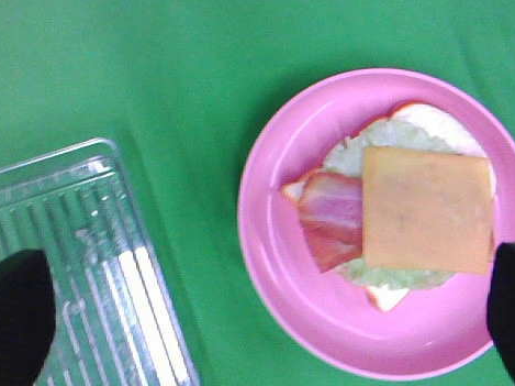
<question>Whats the length of the bacon</question>
<answer>about 0.063 metres</answer>
<question>Edge to edge, how wide is the cheese at (428, 199)?</question>
<answer>about 0.086 metres</answer>
<question>How wide is the bacon, for grasping purposes?</question>
<answer>about 0.042 metres</answer>
